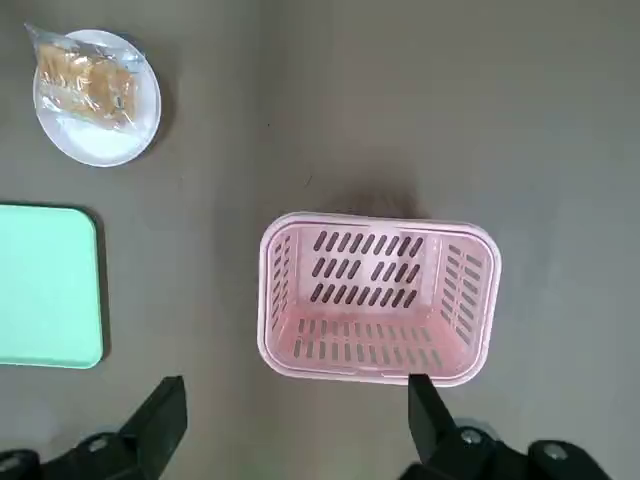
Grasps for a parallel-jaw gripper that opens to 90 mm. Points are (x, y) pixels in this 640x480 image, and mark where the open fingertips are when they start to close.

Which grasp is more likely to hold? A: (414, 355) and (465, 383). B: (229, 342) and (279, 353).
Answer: A

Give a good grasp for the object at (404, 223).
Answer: [[243, 278], [294, 290]]

